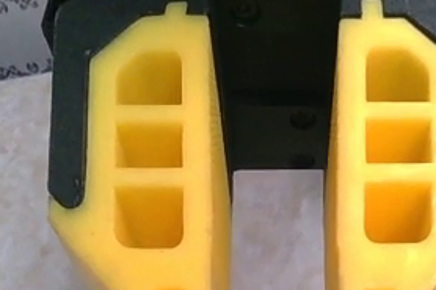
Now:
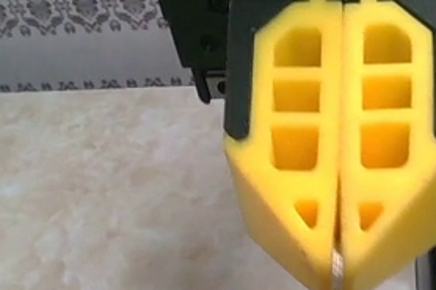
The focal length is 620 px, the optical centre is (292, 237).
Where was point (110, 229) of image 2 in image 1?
[42, 245]
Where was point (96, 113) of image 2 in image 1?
[0, 111]
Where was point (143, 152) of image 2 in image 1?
hidden
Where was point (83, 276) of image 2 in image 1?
out of view
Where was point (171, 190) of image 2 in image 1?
hidden
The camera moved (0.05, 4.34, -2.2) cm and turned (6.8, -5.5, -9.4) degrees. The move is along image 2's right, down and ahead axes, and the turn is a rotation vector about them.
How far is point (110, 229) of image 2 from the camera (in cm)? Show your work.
Match in image 1: (42, 245)
Lens distortion: small
Corrected for the turn = (42, 245) rotated by (-6.8, 5.5, 9.4) degrees = (104, 282)
Shift in y = 282 - 229 = 53 px
Pixels from centre = 282 - 237 = 45 px
Depth = (focal length * move down - pixels from centre * move ahead) / shift = (620 * 4.34 - 45 * (-2.2)) / 53 = (2690.8 - (-99)) / 53 = 2789.8 / 53 = 52.6 cm
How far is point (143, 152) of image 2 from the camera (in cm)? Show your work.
Match in image 1: hidden, so can't triangulate
Depth ≈ 61.5 cm
